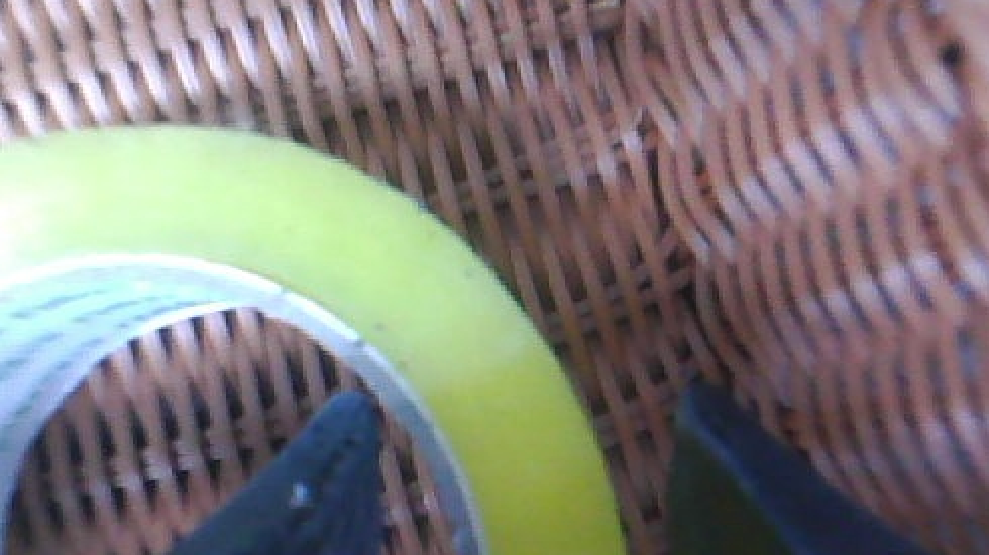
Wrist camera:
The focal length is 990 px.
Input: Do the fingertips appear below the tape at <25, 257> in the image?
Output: yes
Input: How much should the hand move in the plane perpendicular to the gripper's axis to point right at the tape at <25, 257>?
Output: 53 mm left; 30 mm up
